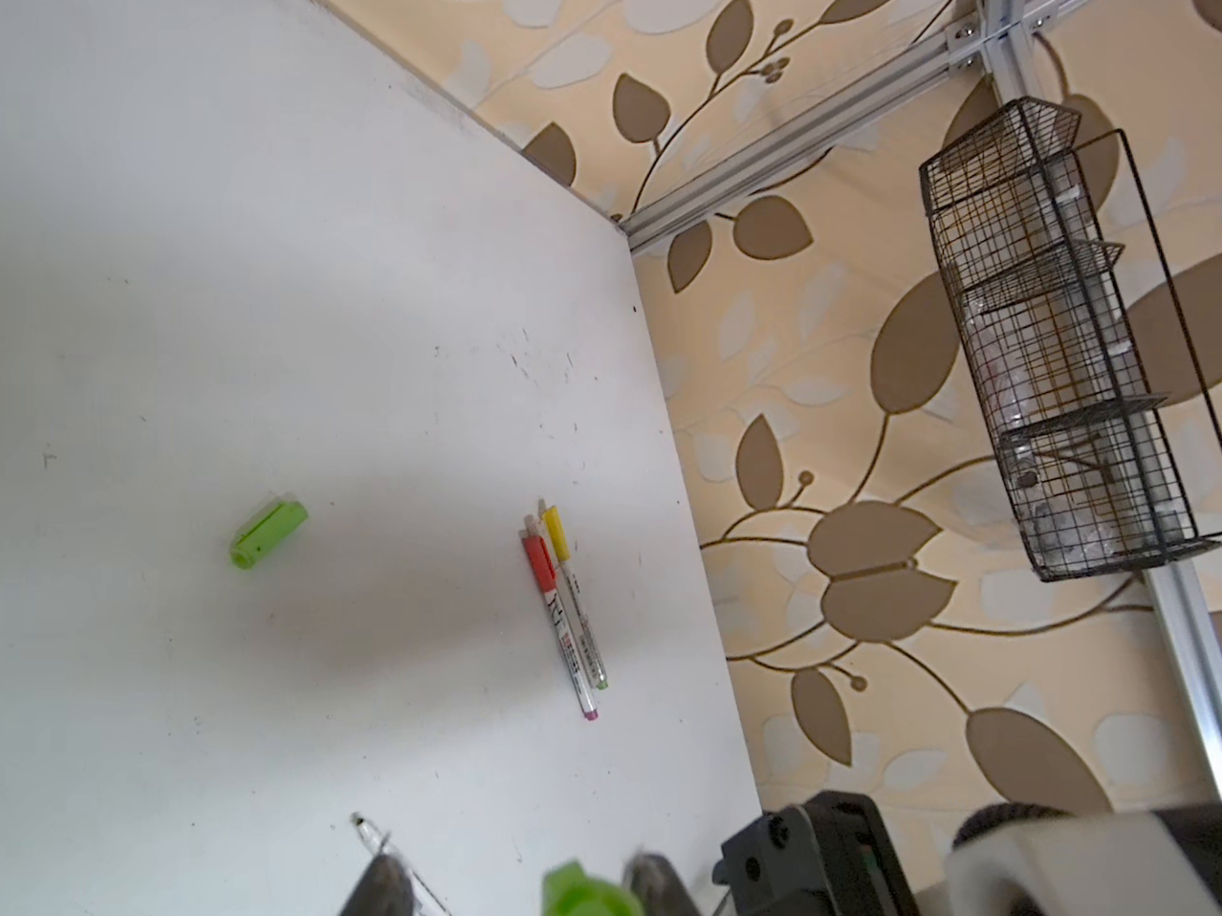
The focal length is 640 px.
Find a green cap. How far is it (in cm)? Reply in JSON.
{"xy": [267, 532], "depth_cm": 29.8}
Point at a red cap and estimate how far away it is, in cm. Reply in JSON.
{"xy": [534, 543], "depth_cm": 47.1}
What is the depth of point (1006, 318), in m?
0.60
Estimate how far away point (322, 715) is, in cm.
30.8
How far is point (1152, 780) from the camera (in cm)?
58.1
